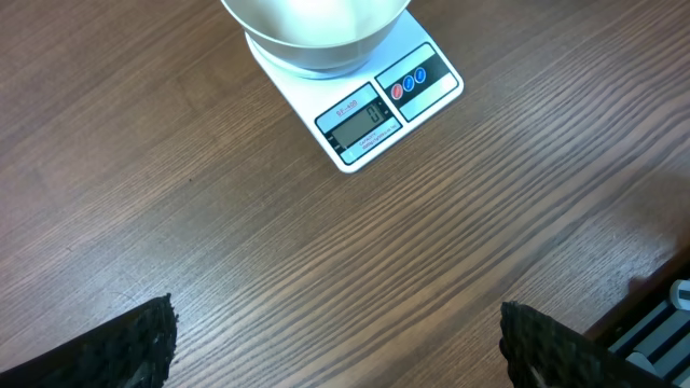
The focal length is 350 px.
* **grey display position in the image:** (358,114)
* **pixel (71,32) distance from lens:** 14.4 inches
